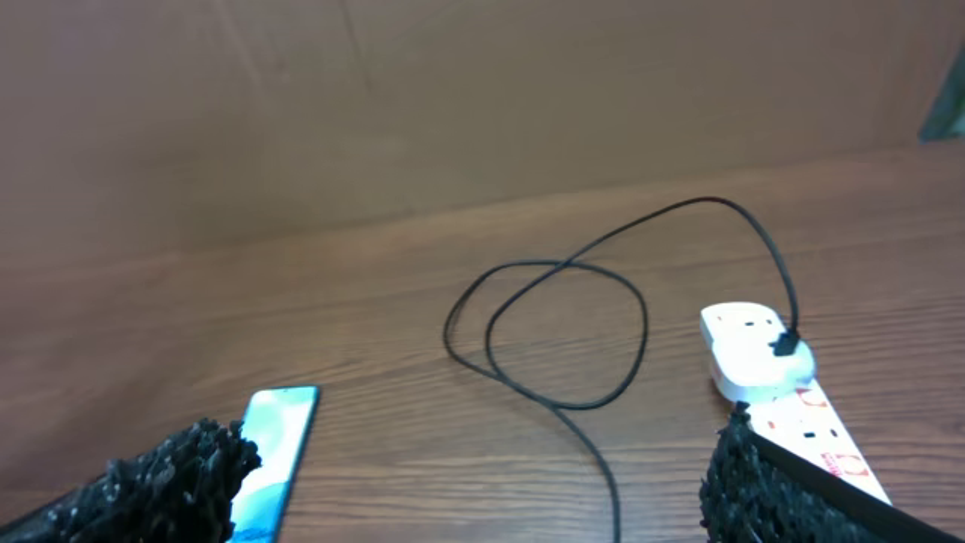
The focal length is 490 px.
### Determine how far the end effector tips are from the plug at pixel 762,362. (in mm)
356 mm

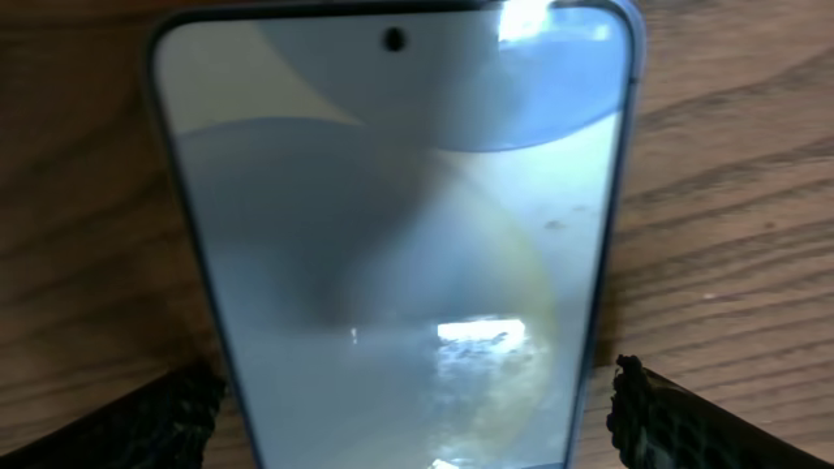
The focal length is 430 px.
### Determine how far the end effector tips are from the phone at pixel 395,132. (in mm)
56 mm

